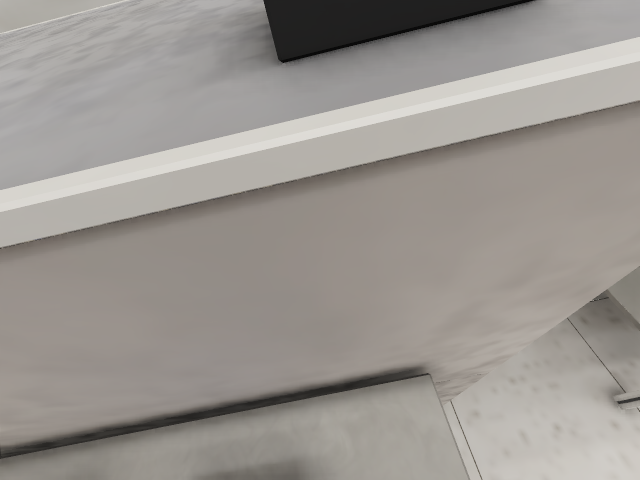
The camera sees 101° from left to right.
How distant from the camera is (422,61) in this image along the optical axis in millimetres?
113

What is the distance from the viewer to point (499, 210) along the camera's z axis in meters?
0.15

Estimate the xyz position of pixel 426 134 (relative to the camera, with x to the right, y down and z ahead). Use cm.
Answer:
(3.9, -3.8, 9.7)

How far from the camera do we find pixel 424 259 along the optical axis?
0.575 feet

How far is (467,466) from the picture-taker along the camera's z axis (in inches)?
33.92

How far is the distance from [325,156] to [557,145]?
106 mm

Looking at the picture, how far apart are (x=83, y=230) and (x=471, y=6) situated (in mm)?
213

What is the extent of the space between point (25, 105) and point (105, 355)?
19.0 cm

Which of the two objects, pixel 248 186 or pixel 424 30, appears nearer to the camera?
pixel 248 186

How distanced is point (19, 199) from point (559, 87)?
0.634 ft

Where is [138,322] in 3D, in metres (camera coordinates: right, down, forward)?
(-0.127, 0.058, 0.185)

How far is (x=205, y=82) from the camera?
14.3cm

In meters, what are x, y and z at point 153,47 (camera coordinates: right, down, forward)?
(-0.137, -0.159, 0.218)

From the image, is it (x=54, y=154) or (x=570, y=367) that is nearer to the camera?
(x=54, y=154)

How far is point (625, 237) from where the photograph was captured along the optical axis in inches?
7.53

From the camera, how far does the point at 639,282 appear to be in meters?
0.84

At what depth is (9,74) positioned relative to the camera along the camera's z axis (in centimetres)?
25.1

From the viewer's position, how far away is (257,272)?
0.16 meters

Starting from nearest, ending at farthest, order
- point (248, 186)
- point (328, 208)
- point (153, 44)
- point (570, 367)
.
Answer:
point (248, 186) < point (328, 208) < point (153, 44) < point (570, 367)

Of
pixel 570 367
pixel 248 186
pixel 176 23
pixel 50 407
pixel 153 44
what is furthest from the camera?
pixel 570 367

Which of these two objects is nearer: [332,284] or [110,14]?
[332,284]

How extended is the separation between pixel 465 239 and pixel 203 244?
0.15 metres

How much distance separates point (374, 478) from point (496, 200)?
1.245 ft
